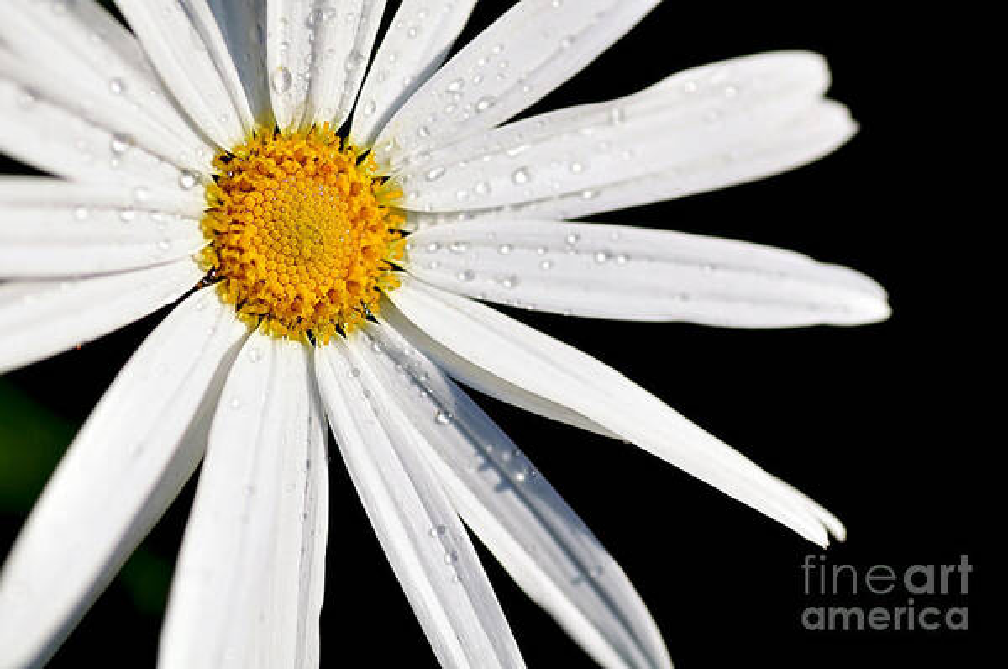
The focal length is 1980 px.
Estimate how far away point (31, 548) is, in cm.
9.4
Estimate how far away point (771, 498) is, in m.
0.108
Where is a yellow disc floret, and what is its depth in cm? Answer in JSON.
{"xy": [301, 234], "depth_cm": 11.4}
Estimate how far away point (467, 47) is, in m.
0.111
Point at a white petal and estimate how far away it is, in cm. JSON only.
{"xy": [639, 274], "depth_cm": 11.0}
